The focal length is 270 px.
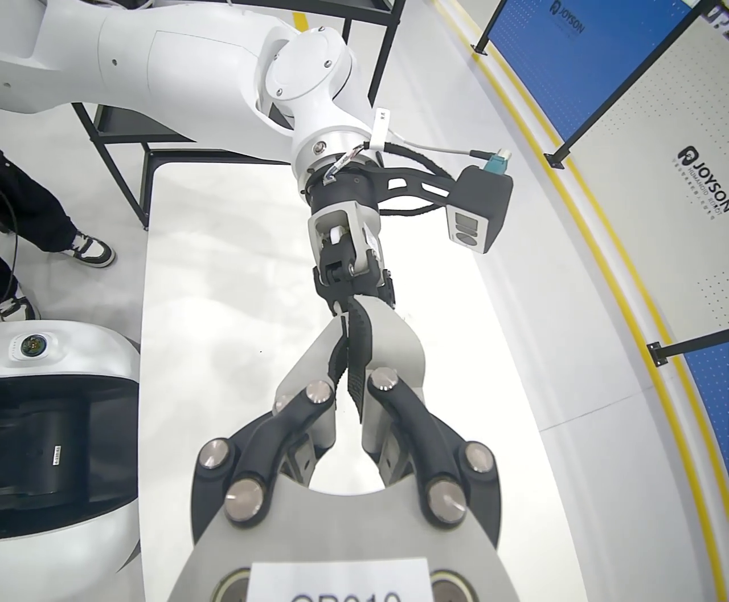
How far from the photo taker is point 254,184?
1.635 ft

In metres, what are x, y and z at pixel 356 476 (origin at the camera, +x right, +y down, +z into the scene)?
(0.007, 0.230, 0.366)

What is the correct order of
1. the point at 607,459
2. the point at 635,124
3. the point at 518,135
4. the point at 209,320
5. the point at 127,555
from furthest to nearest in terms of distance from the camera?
1. the point at 518,135
2. the point at 635,124
3. the point at 607,459
4. the point at 127,555
5. the point at 209,320

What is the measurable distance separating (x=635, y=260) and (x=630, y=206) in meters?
0.326

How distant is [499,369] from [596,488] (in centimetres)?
119.0

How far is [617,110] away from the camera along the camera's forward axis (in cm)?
140.4

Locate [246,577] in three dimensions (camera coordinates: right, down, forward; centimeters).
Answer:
(-1.9, 5.0, 4.9)

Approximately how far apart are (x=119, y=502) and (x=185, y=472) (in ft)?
0.940

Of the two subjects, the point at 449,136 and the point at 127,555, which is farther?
the point at 449,136

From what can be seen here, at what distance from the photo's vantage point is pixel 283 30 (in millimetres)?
227

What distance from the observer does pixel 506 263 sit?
1.396 metres

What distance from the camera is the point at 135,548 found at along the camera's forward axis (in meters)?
0.473

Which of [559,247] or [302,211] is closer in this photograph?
[302,211]

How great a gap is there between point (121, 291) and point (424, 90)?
211.8cm

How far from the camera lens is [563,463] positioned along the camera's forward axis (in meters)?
1.086

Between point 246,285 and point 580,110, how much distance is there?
2324 millimetres

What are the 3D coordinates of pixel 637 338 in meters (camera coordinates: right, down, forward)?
(1.610, 0.201, 1.441)

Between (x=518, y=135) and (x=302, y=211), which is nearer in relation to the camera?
(x=302, y=211)

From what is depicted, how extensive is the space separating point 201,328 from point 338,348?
35.3 centimetres

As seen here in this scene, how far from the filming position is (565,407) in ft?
3.868

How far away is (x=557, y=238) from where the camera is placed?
61.92 inches

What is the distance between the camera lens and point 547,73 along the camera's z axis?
67.77 inches

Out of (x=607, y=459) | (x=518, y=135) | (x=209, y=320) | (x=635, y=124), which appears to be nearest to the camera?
(x=209, y=320)
